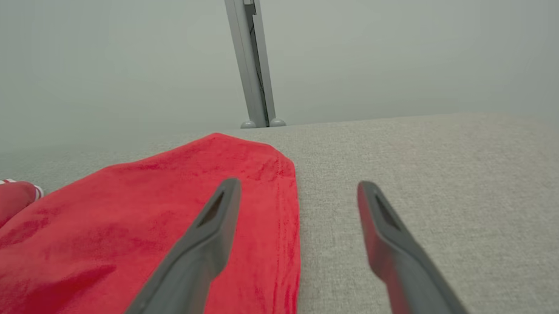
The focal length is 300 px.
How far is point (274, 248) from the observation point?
0.195m

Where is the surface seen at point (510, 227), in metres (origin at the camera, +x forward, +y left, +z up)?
(0.201, -0.169, -0.052)

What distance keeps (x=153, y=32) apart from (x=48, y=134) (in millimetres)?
416

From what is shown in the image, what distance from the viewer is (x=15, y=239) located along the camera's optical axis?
0.665 feet

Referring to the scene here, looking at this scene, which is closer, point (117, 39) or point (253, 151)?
point (253, 151)

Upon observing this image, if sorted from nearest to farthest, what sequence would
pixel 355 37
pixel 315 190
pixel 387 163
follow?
pixel 315 190 < pixel 387 163 < pixel 355 37

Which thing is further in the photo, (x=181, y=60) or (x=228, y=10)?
(x=181, y=60)

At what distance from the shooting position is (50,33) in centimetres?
64.2

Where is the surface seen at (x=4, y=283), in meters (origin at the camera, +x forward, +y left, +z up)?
(0.183, 0.170, -0.078)

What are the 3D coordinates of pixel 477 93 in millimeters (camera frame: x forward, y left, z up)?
(604, -421, 138)

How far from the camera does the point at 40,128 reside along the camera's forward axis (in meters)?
0.773

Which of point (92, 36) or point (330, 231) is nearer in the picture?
point (330, 231)

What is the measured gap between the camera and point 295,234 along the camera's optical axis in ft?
0.668

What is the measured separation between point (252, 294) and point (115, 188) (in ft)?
0.479

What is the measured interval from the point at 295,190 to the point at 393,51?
18.34 inches

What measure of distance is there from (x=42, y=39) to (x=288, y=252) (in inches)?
29.52

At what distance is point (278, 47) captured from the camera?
1.999 ft

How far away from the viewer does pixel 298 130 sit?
0.388 metres

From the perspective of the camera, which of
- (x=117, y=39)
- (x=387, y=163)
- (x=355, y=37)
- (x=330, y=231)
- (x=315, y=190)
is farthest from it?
(x=117, y=39)

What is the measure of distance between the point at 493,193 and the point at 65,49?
80.6cm

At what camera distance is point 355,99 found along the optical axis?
2.123 feet

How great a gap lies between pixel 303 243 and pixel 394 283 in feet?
0.475

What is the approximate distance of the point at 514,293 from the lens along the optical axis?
0.160 metres
